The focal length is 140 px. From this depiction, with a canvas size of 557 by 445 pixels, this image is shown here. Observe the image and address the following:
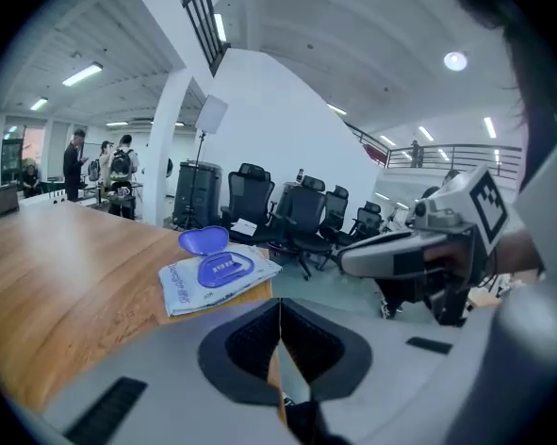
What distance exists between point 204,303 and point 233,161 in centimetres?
250.8

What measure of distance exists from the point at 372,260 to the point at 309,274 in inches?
66.32

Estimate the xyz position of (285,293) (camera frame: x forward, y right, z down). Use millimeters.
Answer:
(1369, 68, 734)

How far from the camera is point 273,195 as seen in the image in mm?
2519

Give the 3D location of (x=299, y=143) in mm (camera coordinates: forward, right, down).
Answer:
(2426, 380, -1454)

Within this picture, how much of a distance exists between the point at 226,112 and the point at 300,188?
6.354 feet

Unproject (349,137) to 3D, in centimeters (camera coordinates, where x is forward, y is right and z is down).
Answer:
(259.3, 149.4, -182.2)

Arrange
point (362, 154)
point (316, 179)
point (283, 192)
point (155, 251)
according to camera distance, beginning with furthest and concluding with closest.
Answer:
point (362, 154) → point (283, 192) → point (316, 179) → point (155, 251)

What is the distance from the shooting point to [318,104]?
2.324 meters

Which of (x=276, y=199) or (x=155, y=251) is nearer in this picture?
(x=155, y=251)

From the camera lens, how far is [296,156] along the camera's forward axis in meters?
2.463

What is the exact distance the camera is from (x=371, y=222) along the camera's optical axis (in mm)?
2210

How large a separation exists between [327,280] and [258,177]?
1.609 m

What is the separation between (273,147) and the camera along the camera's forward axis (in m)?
2.360

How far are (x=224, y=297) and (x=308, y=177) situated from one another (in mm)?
1886

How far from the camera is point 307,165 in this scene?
99.94 inches

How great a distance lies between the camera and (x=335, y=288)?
5.411 ft

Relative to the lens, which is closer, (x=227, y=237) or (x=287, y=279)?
(x=227, y=237)

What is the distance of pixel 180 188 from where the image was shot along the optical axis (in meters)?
1.716

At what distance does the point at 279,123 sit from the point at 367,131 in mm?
5428

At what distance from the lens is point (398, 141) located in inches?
184.60

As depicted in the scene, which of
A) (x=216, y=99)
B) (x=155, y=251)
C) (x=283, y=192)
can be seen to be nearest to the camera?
(x=155, y=251)

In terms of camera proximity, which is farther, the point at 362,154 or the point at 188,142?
the point at 188,142
